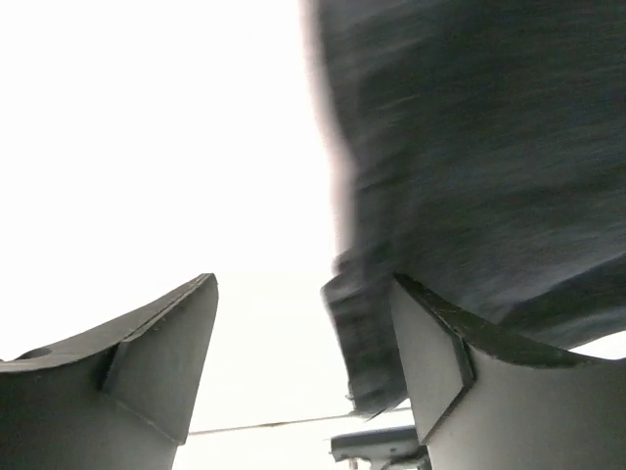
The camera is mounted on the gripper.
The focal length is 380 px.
1. how far do I still have to push forward to be even with the cloth seen at [481, 108]
Approximately 2.8cm
2. Gripper needs to go left or right to reach the cloth seen at [481, 108]?
Right
